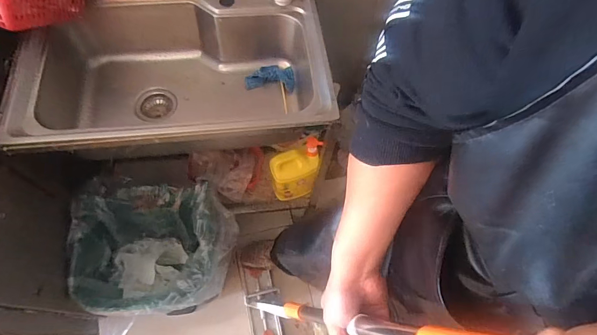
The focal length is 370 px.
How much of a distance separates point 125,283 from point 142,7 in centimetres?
77.0

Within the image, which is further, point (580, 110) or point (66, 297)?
point (66, 297)

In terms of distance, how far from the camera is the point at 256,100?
3.395 ft

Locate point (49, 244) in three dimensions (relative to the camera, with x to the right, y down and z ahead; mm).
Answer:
(-591, 183, 867)

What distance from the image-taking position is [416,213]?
1.466 ft

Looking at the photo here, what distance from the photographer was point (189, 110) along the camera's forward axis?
100.9 centimetres

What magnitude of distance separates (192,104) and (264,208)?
1.357 feet

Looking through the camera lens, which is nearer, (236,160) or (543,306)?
(543,306)

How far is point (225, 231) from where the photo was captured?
3.321ft

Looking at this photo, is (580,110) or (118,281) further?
(118,281)

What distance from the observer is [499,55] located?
224 millimetres

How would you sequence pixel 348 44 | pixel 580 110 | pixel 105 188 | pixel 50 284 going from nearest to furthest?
pixel 580 110 < pixel 50 284 < pixel 105 188 < pixel 348 44

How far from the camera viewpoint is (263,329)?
1.246 meters

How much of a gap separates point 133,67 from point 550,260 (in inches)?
42.94

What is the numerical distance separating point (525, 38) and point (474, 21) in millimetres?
38

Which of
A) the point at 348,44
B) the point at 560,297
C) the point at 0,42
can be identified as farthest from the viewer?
the point at 348,44

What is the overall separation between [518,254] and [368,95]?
210 mm

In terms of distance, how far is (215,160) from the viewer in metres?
1.138

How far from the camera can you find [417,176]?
0.410m

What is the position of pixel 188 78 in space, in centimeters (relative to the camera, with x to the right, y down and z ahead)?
(-30.7, -24.9, 102.1)

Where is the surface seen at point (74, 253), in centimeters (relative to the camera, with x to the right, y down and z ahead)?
(-56.9, 21.9, 92.9)

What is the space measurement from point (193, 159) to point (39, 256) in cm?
45.1

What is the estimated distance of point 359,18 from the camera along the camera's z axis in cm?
121.4
